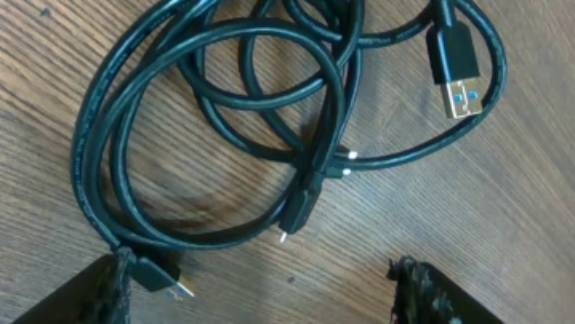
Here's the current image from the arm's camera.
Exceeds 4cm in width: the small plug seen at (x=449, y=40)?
No.
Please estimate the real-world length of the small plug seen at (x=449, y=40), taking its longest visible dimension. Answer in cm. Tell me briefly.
Best guess, 3.0cm.
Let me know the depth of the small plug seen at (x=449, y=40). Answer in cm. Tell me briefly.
Roughly 17.4cm.
